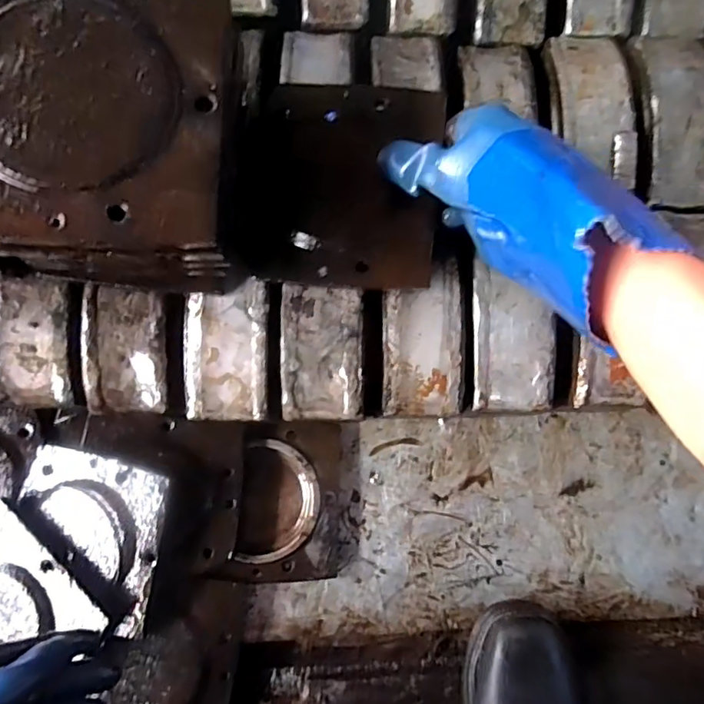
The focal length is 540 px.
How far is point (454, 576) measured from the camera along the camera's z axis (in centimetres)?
54.7

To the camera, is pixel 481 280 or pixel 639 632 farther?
pixel 639 632

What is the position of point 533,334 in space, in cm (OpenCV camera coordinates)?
(13.7, -1.3, 40.8)

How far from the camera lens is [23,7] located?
28.8cm

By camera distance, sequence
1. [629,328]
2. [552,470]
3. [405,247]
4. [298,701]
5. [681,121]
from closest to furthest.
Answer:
[629,328] < [405,247] < [681,121] < [298,701] < [552,470]

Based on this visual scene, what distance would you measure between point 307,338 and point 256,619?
296 mm

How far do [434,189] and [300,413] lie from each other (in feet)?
0.61

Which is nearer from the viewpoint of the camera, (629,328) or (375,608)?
(629,328)

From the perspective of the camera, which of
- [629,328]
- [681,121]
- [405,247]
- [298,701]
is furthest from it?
[298,701]

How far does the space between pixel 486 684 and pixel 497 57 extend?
545 millimetres

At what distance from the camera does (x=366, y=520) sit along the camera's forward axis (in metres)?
0.56

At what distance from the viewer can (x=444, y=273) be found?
41.8cm

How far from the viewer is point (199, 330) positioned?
0.40m

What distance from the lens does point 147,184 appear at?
28.5cm

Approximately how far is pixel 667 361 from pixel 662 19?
1.291 feet

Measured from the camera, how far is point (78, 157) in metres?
0.28

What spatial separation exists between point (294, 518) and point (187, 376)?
0.696ft

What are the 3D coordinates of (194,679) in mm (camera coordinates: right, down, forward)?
(-143, 297, 490)

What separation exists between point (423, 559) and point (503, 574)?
8.3cm

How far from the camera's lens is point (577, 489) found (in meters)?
0.57

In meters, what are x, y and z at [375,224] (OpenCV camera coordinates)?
(0.017, -0.095, 0.402)

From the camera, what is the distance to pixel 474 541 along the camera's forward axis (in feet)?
1.82
